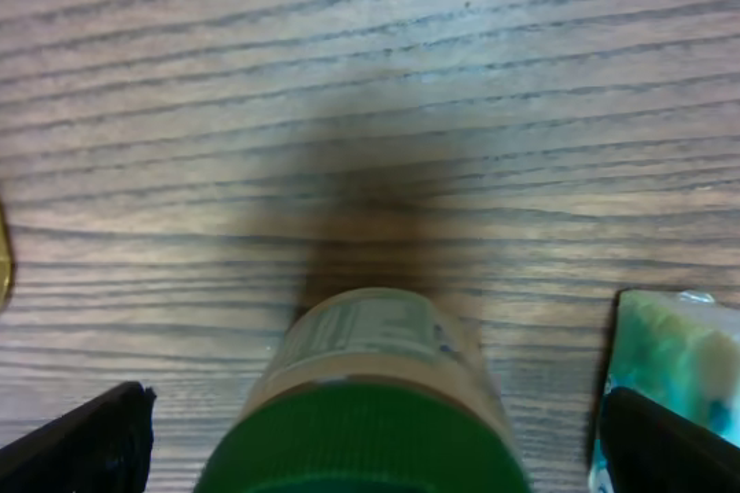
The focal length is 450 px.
Input: From the camera's view, which way should the gripper move to reach the small teal packet at pixel 720,371: left or right?
Output: right
Input: Would a gripper starting at the right edge of the image have more or less risk of hitting the small teal packet at pixel 720,371 than one at the left edge?
Output: more
